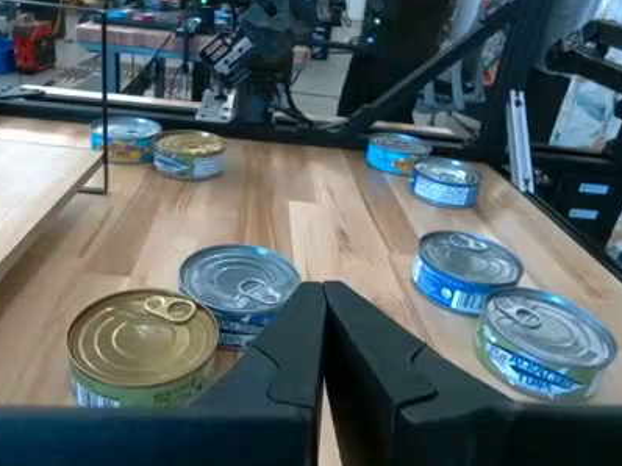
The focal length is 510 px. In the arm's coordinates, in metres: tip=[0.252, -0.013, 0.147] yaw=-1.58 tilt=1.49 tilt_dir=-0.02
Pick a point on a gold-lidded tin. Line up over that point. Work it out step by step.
Gold-lidded tin: pixel (142, 333)
Going straight down, the gripper lands: below the picture
Gap right in the picture ≈ -0.078 m
Gap up in the picture ≈ 0.149 m
Picture right, in the arm's axes = (cos(yaw), sin(yaw)) = (cos(-1.58), sin(-1.58)) = (-0.009, -1.000)
Picture up, in the arm's axes = (-sin(yaw), cos(yaw)) = (1.000, -0.009)
Move = gap right × picture right + gap up × picture up = -0.078 × (-0.009, -1.000) + 0.149 × (1.000, -0.009) = (0.150, 0.077) m
Goal = tip + move = (0.252, -0.013) + (0.150, 0.077) = (0.402, 0.064) m
Length of the move = √(0.150² + 0.077²) = 0.169 m
Lined up already (within 0.02 m)? 0.169 ≥ 0.02, so no
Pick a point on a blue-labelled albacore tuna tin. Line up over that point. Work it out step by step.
Blue-labelled albacore tuna tin: pixel (466, 266)
Going straight down, the gripper lands: below the picture
Gap right in the picture ≈ 0.154 m
Gap up in the picture ≈ 0.263 m
Picture right, in the arm's axes = (cos(yaw), sin(yaw)) = (cos(-1.58), sin(-1.58)) = (-0.009, -1.000)
Picture up, in the arm's axes = (-sin(yaw), cos(yaw)) = (1.000, -0.009)
Move = gap right × picture right + gap up × picture up = 0.154 × (-0.009, -1.000) + 0.263 × (1.000, -0.009) = (0.262, -0.156) m
Goal = tip + move = (0.252, -0.013) + (0.262, -0.156) = (0.514, -0.169) m
Length of the move = √(0.262² + (-0.156)²) = 0.305 m
Lined up already (within 0.02 m)? 0.305 ≥ 0.02, so no
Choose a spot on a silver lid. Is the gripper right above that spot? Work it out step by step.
Silver lid: pixel (552, 330)
Going straight down, the gripper lands: below the picture
Gap right in the picture ≈ 0.188 m
Gap up in the picture ≈ 0.187 m
Picture right, in the arm's axes = (cos(yaw), sin(yaw)) = (cos(-1.58), sin(-1.58)) = (-0.009, -1.000)
Picture up, in the arm's axes = (-sin(yaw), cos(yaw)) = (1.000, -0.009)
Move = gap right × picture right + gap up × picture up = 0.188 × (-0.009, -1.000) + 0.187 × (1.000, -0.009) = (0.185, -0.190) m
Goal = tip + move = (0.252, -0.013) + (0.185, -0.190) = (0.437, -0.203) m
Length of the move = √(0.185² + (-0.190)²) = 0.265 m
Lined up (within 0.02 m)? 0.265 ≥ 0.02, so no
